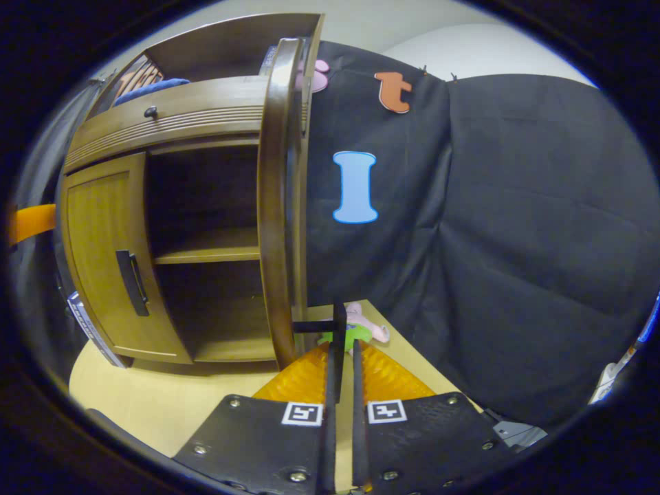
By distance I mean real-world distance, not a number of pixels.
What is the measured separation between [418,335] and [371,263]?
1.970ft

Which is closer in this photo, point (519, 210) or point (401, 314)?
point (519, 210)

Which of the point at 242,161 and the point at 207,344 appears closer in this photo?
the point at 207,344

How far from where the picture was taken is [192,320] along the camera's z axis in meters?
0.52

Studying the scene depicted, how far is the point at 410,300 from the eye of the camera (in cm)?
104.6

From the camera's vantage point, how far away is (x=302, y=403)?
2.57 inches

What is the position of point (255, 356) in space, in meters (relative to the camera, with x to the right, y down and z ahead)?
(-0.179, 0.290, 0.442)

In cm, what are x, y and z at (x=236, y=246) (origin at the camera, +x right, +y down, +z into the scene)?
(-17.7, -0.3, 38.9)

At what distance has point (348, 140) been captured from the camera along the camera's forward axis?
0.74 metres

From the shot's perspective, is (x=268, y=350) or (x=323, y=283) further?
(x=323, y=283)

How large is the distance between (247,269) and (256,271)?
0.104ft

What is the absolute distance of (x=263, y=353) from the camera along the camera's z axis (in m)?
0.46

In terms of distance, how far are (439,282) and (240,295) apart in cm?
87.4

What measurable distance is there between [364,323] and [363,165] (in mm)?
621

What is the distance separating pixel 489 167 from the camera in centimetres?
63.3

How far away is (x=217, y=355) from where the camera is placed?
1.373 ft

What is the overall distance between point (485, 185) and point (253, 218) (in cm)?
83.0

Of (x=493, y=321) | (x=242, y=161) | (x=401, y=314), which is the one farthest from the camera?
(x=401, y=314)

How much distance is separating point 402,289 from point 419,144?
76.1 cm

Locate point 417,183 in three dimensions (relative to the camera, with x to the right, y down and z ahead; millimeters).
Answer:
(361, -302, 831)

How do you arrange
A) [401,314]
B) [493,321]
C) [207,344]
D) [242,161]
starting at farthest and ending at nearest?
[401,314] > [493,321] > [242,161] > [207,344]

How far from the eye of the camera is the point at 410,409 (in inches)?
2.22

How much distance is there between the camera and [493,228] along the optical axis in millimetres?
653
